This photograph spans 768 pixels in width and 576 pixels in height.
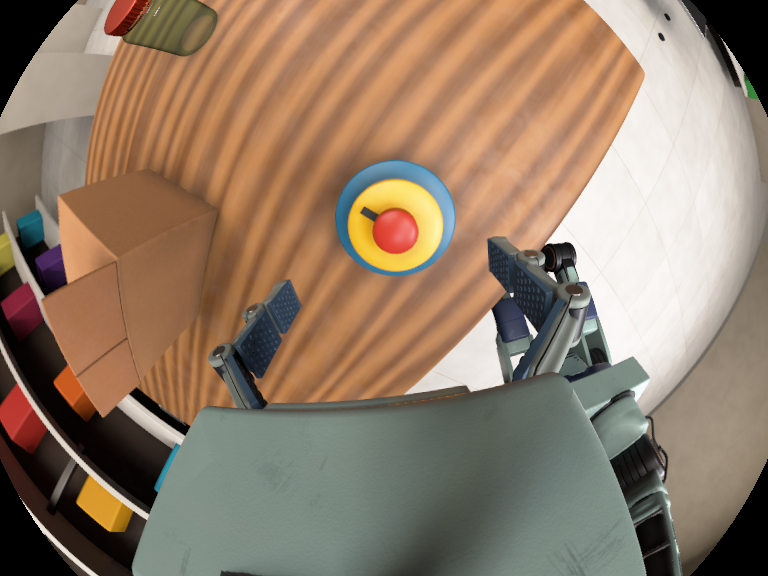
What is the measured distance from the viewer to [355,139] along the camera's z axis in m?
0.25

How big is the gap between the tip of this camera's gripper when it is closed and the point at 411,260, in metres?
0.09

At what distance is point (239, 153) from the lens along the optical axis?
257 millimetres

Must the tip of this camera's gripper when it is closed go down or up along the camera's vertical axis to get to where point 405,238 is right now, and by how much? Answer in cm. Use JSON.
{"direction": "up", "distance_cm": 3.5}

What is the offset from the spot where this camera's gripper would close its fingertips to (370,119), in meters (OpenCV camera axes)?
(-0.018, -0.179, 0.070)

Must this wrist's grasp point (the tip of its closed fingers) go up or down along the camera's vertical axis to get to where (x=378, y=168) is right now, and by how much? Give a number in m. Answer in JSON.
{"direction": "up", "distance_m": 0.111}

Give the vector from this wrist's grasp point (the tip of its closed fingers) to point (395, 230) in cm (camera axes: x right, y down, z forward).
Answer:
(0.7, -4.1, 5.0)

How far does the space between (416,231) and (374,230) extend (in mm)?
38

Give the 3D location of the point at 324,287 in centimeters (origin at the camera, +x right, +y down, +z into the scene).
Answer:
(-8.3, -0.1, 34.5)

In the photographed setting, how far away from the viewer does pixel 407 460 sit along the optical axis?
0.04 m

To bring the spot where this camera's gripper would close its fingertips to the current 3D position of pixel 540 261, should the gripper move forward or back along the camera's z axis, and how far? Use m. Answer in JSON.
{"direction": "back", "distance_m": 0.057}

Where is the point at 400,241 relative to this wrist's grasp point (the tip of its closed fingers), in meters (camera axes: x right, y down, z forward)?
(0.012, -0.032, 0.054)

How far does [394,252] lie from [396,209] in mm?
40

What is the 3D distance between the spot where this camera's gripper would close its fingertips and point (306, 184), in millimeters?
185

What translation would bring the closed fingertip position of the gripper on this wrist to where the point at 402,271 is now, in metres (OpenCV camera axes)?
(0.019, -0.010, 0.120)

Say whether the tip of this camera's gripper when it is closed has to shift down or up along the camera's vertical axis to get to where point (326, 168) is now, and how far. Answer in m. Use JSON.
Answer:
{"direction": "up", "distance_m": 0.131}

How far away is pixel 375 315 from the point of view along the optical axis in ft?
1.20

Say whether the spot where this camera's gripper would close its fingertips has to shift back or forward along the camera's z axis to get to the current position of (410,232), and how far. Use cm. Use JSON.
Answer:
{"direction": "forward", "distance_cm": 5.0}

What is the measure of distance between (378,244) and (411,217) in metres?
0.04

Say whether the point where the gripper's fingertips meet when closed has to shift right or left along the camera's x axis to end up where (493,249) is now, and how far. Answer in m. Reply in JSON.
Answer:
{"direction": "right", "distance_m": 0.066}
